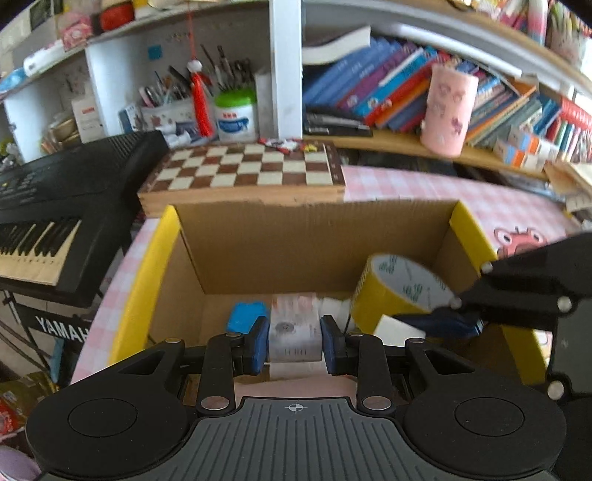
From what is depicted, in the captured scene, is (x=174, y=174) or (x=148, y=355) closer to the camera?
(x=148, y=355)

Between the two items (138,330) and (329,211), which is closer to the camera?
(138,330)

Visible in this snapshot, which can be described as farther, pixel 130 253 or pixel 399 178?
pixel 399 178

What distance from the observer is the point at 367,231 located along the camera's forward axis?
0.701 ft

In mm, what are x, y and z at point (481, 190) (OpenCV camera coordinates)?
(350, -121, 430)

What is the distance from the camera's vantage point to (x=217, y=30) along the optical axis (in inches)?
19.18

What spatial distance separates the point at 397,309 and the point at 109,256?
363 mm

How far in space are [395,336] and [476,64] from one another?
21.82 inches

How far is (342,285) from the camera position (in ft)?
0.86

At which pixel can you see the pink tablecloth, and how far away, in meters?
(425, 187), 0.422 meters

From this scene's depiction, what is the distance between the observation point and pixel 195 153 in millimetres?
406

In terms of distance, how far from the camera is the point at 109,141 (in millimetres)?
433

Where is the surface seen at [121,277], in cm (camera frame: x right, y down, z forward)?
(-21.4, 2.8, 28.7)

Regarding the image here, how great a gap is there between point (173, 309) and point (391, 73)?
1.648 feet

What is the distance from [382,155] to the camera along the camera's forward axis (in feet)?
1.63

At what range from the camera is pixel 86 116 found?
0.46 metres

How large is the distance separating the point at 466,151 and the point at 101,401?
2.052ft

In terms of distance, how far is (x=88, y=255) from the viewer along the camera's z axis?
29.0 centimetres

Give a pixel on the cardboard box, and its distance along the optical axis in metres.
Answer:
(315, 241), 0.221 metres
